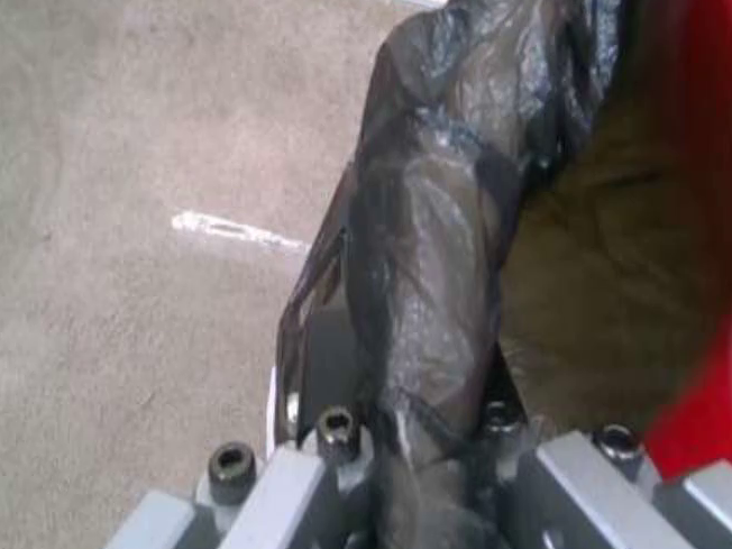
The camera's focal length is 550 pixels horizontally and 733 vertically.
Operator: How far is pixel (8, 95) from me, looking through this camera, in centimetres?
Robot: Close to 58 centimetres.
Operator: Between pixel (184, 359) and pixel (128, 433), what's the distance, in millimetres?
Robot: Approximately 71 millimetres.
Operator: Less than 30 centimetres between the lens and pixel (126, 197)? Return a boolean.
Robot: False
